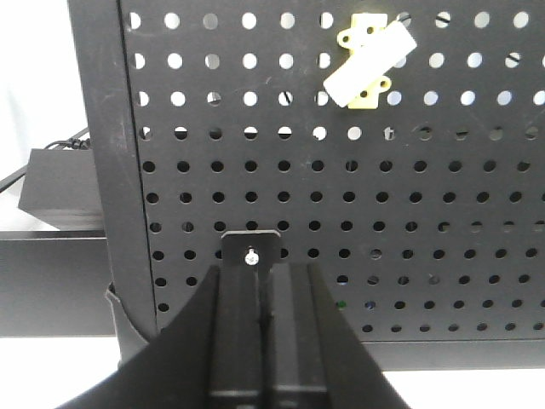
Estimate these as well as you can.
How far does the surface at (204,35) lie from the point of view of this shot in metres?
0.17
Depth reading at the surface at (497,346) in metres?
0.23
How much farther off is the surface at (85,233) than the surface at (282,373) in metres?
0.17
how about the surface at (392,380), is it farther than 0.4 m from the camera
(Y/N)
N
